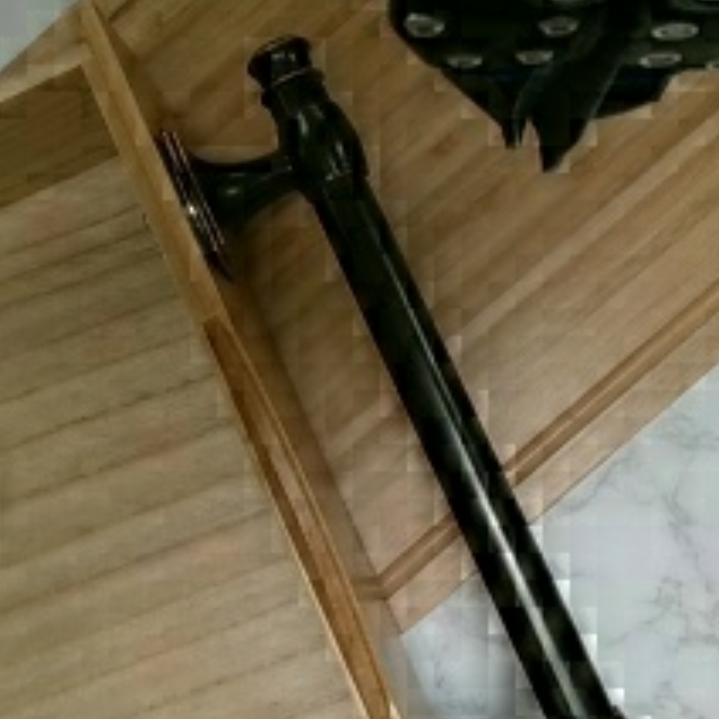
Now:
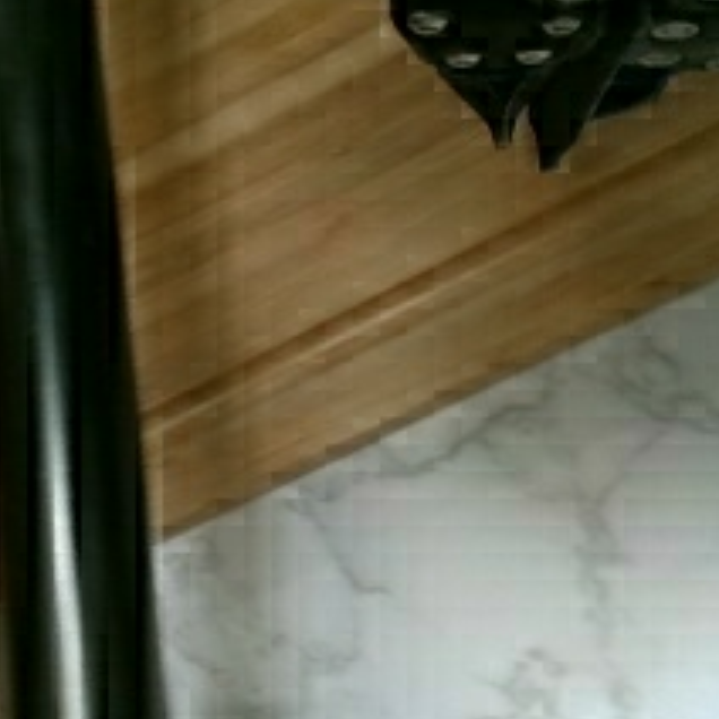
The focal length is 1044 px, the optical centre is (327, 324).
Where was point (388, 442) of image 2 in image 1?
[567, 495]
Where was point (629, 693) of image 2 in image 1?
[714, 585]
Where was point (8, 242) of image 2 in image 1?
[454, 466]
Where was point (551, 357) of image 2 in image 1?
[630, 433]
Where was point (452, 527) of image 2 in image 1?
[606, 531]
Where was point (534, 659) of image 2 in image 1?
[665, 583]
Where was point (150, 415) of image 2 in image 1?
[442, 519]
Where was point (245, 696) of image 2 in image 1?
hidden
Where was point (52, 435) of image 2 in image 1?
[501, 542]
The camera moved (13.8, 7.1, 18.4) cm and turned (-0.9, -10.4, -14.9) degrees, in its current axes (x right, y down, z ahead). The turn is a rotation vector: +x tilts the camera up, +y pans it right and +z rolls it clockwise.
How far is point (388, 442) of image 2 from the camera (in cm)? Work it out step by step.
Same point in image 1: (567, 495)
Lens distortion: small
Without the rotation = (567, 495) rotated by (0.9, 10.4, 14.9) degrees = (720, 572)
Disparity in x = 720 − 388 = 332 px
Pixels from centre = 720 − 327 = 393 px
Depth = (focal length × move right − pixels from centre × move ahead) / disparity = (1044 × 13.8 − 393 × 18.4) / 332 = (14407.2 − 7231.2) / 332 = 7176 / 332 = 21.6 cm
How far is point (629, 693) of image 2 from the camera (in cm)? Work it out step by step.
Same point in image 1: (714, 585)
Lens distortion: small
Without the rotation = (714, 585) rotated by (0.9, 10.4, 14.9) degrees = (855, 712)
Disparity in x = 855 − 629 = 226 px
Pixels from centre = 855 − 327 = 528 px
Depth = (focal length × move right − pixels from centre × move ahead) / disparity = (1044 × 13.8 − 528 × 18.4) / 226 = (14407.2 − 9715.2) / 226 = 4692 / 226 = 20.8 cm
